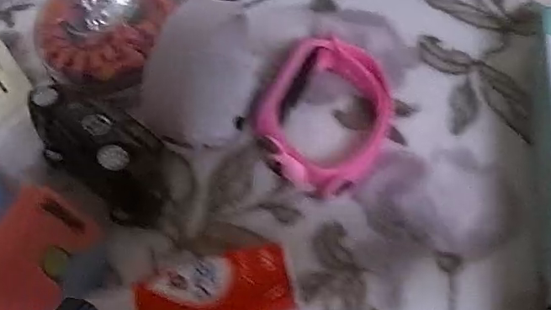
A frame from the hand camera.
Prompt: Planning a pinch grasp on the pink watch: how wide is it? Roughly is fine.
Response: Roughly 49 millimetres.

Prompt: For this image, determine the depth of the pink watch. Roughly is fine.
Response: Roughly 210 millimetres.

